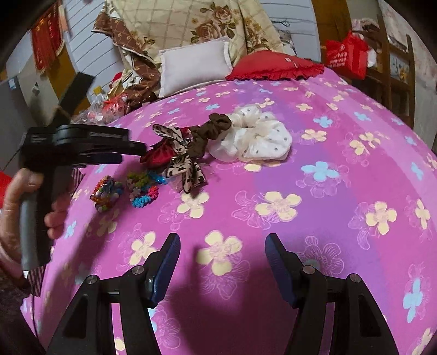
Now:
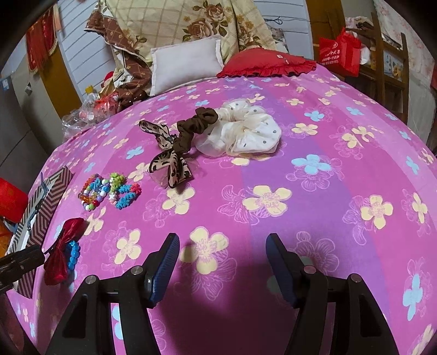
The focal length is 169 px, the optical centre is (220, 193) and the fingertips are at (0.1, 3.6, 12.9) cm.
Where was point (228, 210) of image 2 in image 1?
[241, 215]
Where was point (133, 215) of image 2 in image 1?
[148, 217]
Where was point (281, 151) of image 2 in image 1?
[291, 158]
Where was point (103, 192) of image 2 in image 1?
[116, 194]
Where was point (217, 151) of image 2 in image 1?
[230, 156]
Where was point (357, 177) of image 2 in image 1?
[363, 183]
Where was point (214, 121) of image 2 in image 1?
[227, 127]
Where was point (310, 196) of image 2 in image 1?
[318, 202]
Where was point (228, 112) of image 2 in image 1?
[240, 118]
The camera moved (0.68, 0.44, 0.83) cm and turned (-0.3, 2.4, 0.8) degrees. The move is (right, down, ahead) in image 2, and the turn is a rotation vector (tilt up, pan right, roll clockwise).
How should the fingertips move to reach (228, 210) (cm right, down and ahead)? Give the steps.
In image 1: (241, 215)
Lens distortion: small
Corrected for the turn = (241, 215) rotated by (0.3, -2.4, -0.8) degrees = (234, 214)
Shift in x = 234 - 228 = 6 px, too small to triangulate
Estimated depth ≈ 15.3 cm
Right of the camera = (x - centre x) * depth / focal length = (228 - 220) * 15.3 / 169 = 0.7 cm
Down from the camera = (y - centre y) * depth / focal length = (210 - 193) * 15.3 / 169 = 1.5 cm
Offset = (right, down, depth) - fingertips = (0.7, 1.5, 15.3) - (0.1, 3.6, 12.9) = (0.6, -2.1, 2.4) cm
If I closed now, would that point be between the fingertips? no
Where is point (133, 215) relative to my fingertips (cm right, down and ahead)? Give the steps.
In image 1: (148, 217)
Lens distortion: too large to triangulate
Estimated depth ≈ 17.5 cm
Right of the camera ≈ -10.0 cm
Down from the camera ≈ 2.5 cm
Offset = (right, down, depth) - fingertips = (-10.0, 2.5, 17.5) - (0.1, 3.6, 12.9) = (-10.1, -1.1, 4.6) cm
If I closed now, would that point be between the fingertips? no
